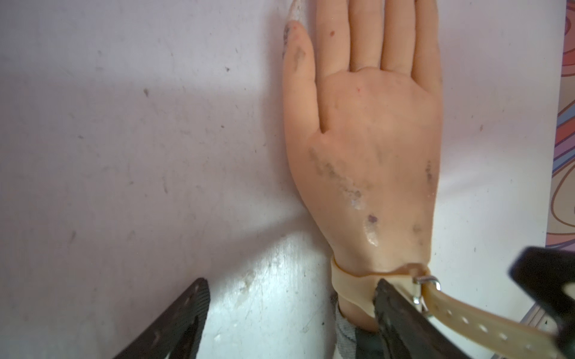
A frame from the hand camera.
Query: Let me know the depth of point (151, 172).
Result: 8.3 centimeters
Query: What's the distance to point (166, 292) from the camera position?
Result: 9.1 centimeters
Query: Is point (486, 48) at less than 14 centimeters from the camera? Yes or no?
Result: No
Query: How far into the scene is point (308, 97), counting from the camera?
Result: 9.4 centimeters
